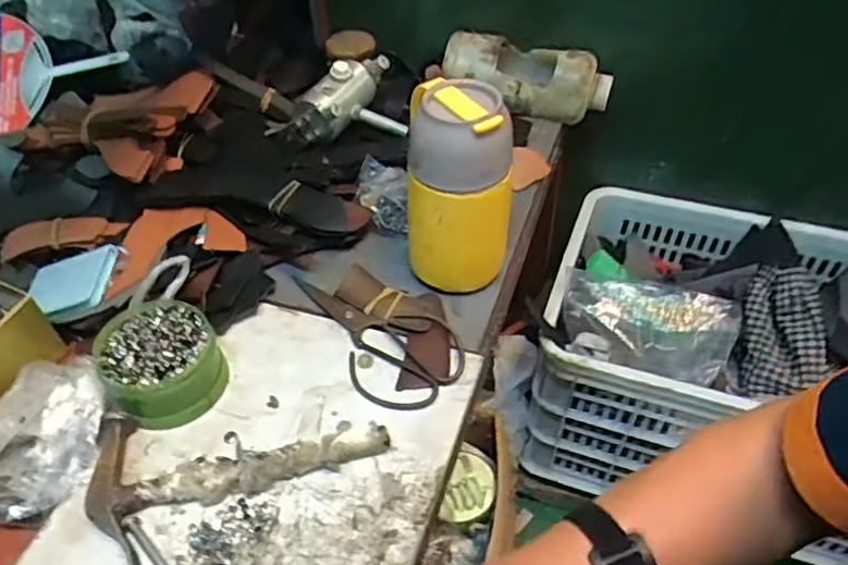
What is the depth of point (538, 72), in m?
0.80
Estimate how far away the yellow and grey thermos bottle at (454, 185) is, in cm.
59.6
